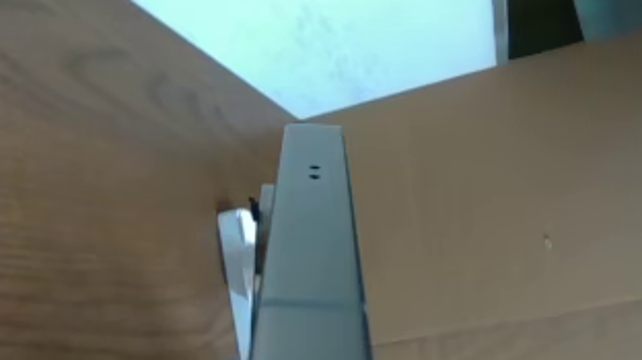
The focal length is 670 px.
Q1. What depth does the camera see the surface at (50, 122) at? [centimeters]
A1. It's roughly 49 centimeters from the lens.

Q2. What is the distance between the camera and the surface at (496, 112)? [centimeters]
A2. I'd say 109 centimeters.

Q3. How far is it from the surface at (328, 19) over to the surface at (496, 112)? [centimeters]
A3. Approximately 40 centimeters.

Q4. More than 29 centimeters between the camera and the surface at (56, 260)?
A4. Yes

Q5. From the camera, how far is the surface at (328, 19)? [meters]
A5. 0.81 meters, roughly.

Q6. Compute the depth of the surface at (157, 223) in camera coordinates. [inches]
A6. Its depth is about 24 inches.

